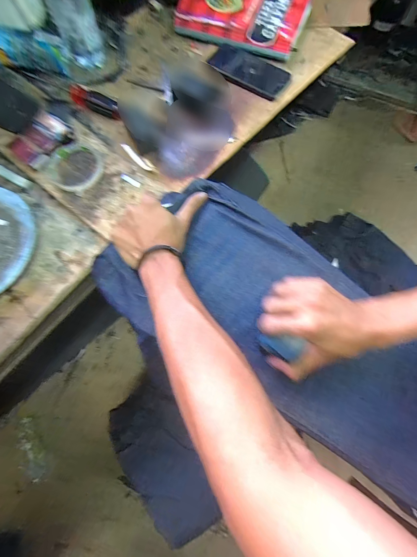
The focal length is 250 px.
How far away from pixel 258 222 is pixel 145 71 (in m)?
0.41

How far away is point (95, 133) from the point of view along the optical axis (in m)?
0.46

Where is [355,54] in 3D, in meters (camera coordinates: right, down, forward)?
(0.849, -1.289, 1.456)

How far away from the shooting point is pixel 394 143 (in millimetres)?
1419

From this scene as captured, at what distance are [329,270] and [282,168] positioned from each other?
1137 mm

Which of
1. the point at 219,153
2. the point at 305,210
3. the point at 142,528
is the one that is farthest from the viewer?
the point at 305,210

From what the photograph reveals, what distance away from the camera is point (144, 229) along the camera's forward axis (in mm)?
335

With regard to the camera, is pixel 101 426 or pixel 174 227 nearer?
pixel 174 227

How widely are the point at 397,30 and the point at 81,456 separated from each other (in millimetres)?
2773

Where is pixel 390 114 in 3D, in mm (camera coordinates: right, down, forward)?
(1056, -948, 1467)

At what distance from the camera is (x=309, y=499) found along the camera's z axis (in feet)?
0.43

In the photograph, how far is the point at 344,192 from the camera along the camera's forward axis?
4.577 ft

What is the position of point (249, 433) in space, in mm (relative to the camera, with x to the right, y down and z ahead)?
(26, 98, 161)

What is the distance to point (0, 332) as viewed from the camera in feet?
1.21

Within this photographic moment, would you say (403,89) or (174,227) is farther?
(403,89)

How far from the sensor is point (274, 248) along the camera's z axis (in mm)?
381

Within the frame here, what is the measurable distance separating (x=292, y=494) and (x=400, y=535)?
0.05 metres

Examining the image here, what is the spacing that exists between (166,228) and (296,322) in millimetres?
205

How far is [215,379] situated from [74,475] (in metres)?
1.21

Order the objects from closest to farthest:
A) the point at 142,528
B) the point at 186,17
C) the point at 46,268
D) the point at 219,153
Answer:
the point at 46,268 < the point at 219,153 < the point at 186,17 < the point at 142,528

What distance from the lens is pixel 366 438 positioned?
331 millimetres

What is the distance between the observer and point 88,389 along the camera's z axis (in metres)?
1.07

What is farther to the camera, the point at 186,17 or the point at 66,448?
the point at 66,448
